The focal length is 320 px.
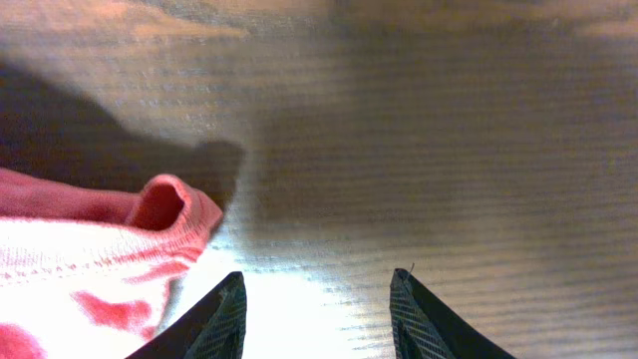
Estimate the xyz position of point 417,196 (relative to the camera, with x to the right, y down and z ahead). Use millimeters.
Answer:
(42, 8, 134)

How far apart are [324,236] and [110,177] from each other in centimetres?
8.6

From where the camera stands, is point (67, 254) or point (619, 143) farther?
point (619, 143)

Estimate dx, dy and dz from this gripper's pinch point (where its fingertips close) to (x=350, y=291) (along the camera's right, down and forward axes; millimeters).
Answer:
(14, 12, 38)

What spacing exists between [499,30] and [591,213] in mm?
90

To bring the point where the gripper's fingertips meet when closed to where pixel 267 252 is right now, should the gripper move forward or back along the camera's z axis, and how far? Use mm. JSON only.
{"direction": "forward", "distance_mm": 34}

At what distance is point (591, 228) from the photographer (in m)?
0.142

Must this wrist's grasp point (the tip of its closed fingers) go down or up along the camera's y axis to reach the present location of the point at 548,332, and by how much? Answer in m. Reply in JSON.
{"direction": "down", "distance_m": 0.033}

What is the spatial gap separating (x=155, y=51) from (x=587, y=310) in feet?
0.697

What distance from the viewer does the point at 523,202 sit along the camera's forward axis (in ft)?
0.454

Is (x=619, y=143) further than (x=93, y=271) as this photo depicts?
Yes

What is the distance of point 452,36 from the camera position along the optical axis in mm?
133

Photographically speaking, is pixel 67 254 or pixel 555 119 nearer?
pixel 67 254

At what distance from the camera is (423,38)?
0.432 ft

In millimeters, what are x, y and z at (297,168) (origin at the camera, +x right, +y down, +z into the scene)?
(-7, -4, 129)

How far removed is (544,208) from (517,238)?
0.058ft

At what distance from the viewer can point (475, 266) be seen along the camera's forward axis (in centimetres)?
13.7

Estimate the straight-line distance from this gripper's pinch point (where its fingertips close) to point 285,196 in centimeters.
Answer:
4.5

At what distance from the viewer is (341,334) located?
133 millimetres

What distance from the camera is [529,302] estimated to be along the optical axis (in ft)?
0.460

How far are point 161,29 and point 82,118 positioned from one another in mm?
45

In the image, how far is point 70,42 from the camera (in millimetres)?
119

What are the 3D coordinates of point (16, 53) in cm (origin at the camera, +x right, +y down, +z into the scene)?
(-11.0, -4.6, 11.8)

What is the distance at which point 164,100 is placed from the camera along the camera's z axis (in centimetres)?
12.3

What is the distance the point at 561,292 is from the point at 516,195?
0.048 metres
